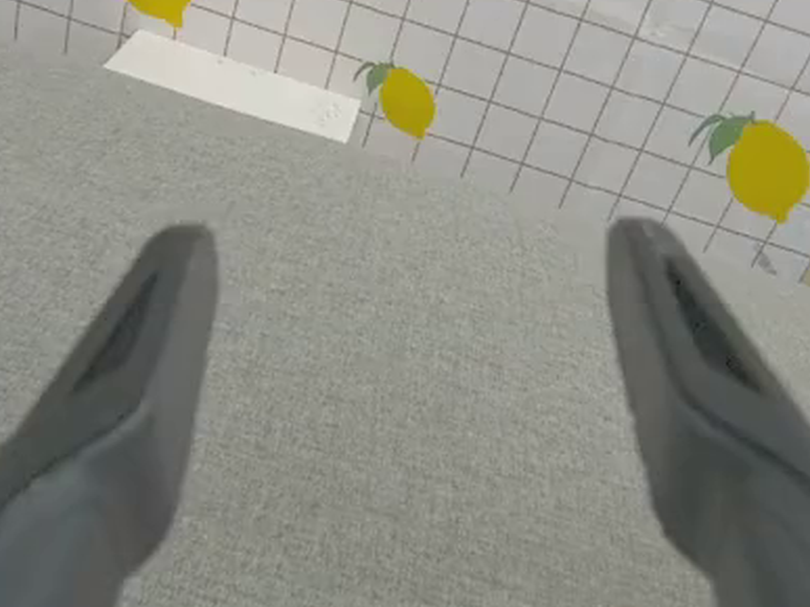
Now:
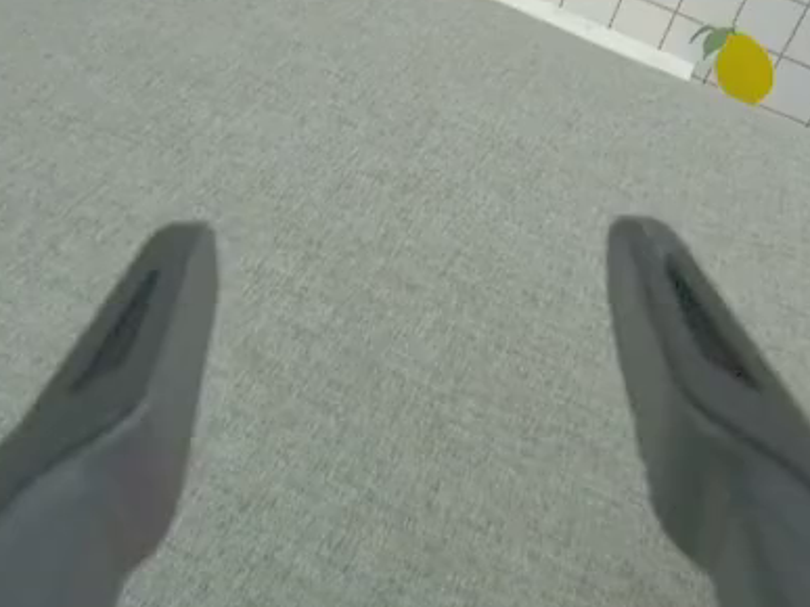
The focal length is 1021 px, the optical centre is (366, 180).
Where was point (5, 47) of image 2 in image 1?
out of view
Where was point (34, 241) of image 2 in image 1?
out of view
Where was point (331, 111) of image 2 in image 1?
out of view
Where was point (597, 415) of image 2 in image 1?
hidden
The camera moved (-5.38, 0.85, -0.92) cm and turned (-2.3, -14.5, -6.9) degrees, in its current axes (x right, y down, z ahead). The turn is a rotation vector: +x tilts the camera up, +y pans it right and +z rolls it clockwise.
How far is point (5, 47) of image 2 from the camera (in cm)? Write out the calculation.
Same point in image 1: out of view, so can't triangulate
Estimated depth ≈ 33.7 cm
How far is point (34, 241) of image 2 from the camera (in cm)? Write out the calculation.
Same point in image 1: out of view, so can't triangulate
Estimated depth ≈ 26.2 cm
